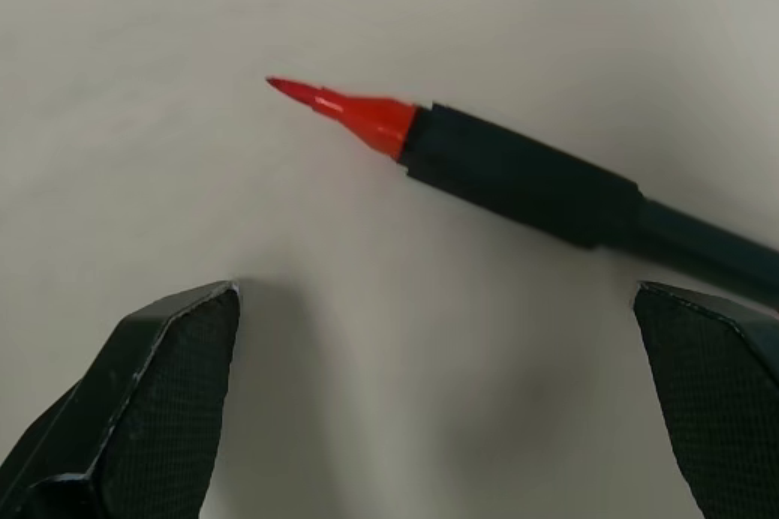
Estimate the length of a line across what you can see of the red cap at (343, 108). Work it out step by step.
True size ~ 2.9 cm
Edges: (267, 79), (407, 133)
Size in the image = sqrt((407 - 267)**2 + (133 - 79)**2) = 150 px
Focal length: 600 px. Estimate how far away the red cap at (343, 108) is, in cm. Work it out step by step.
Distance = focal length * true size / size in the image = 600 * 2.9 / 150 = 11.6 cm
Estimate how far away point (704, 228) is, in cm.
11.0
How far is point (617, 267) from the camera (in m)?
0.111
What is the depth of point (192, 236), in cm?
10.5
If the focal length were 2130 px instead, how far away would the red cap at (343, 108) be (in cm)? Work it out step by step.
Distance = focal length * true size / size in the image = 2130 * 2.9 / 150 = 41.2 cm
